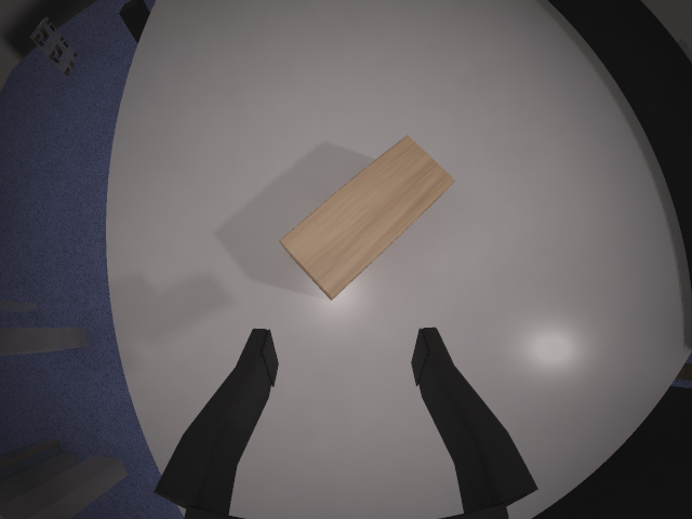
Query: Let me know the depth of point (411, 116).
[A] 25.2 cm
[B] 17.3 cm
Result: [A]
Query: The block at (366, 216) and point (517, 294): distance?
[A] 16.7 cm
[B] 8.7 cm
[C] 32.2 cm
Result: [A]
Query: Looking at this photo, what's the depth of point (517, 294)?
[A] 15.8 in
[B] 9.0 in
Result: [B]
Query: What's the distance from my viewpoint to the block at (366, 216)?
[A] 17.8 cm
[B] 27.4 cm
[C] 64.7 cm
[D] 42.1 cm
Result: [A]
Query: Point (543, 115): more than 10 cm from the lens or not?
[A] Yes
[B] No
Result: [A]
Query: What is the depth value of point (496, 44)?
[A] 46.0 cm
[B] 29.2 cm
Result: [B]
